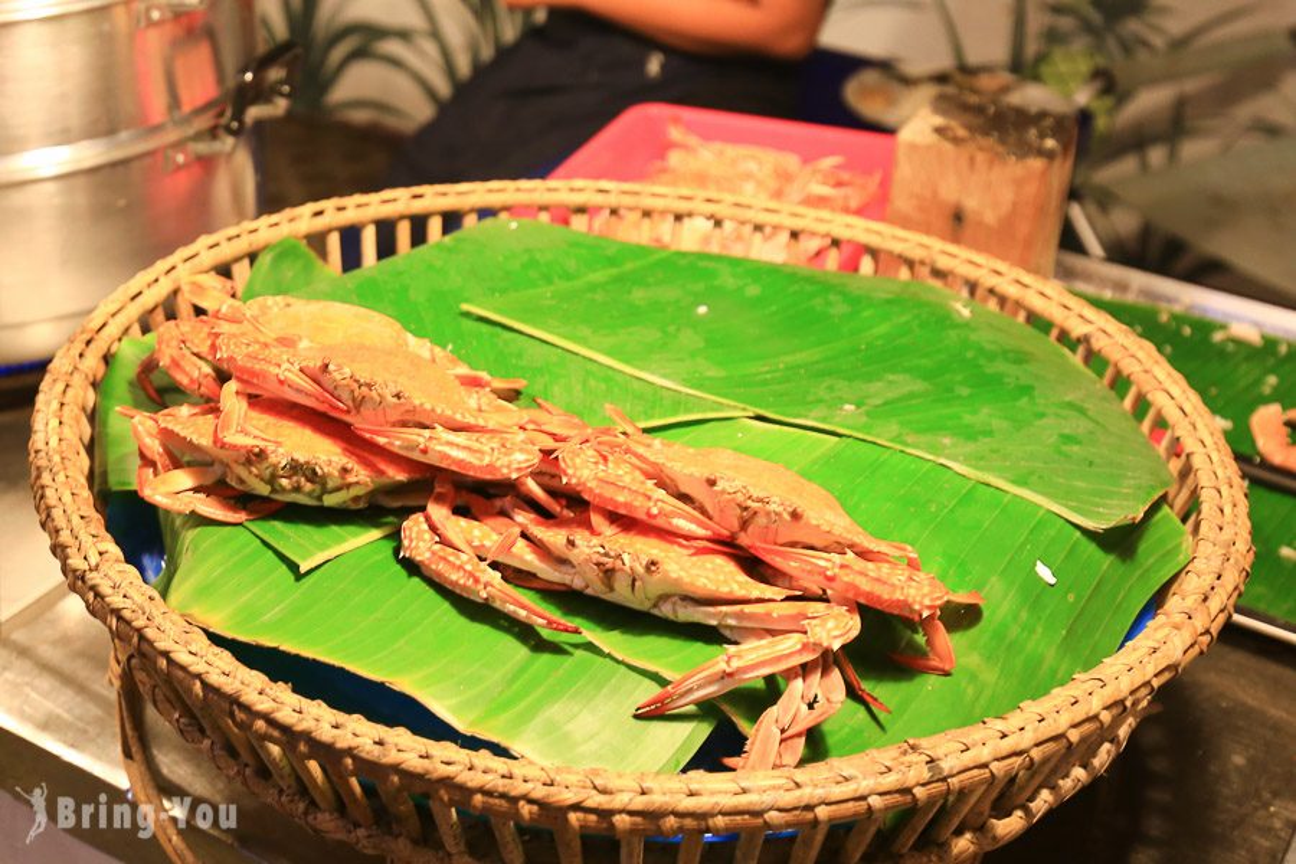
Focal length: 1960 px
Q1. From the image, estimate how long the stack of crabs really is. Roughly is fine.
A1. about 39 cm

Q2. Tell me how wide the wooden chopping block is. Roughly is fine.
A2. about 10 cm

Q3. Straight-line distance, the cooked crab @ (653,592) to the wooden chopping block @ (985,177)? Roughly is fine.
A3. about 42 cm

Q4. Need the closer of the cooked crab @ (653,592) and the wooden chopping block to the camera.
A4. the cooked crab

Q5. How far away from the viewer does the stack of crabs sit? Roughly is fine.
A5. about 91 cm

